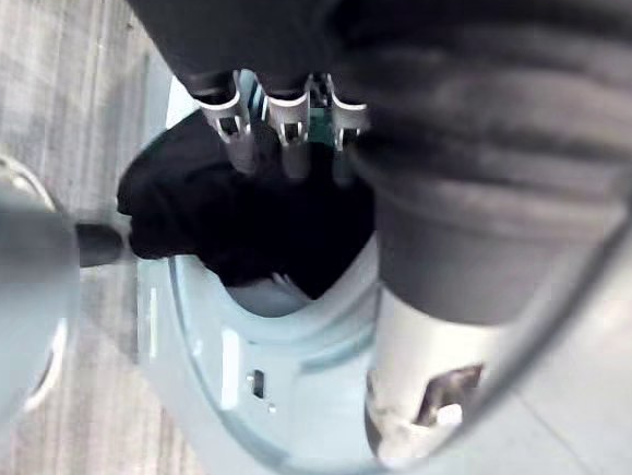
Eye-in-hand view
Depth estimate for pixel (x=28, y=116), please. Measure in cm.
48.0 cm
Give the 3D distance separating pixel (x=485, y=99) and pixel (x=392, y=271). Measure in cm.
4.2 cm
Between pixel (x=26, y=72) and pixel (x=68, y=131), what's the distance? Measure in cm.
9.1 cm
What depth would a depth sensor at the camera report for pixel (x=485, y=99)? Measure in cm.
5.9 cm
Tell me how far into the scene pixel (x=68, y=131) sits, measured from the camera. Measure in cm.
50.1 cm
